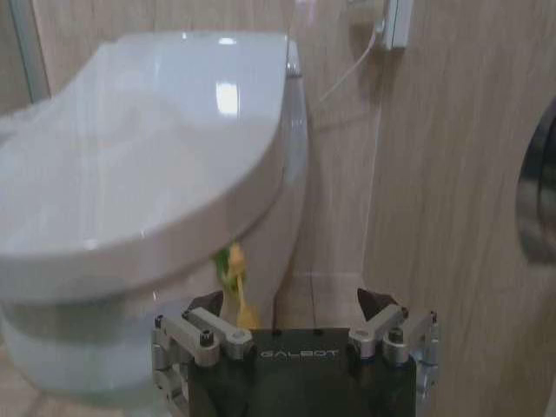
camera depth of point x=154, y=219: 24.3 cm
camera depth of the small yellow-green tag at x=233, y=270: 29.0 cm
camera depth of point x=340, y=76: 74.6 cm
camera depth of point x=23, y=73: 76.8 cm
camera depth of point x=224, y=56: 48.7 cm
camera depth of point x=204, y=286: 27.7 cm
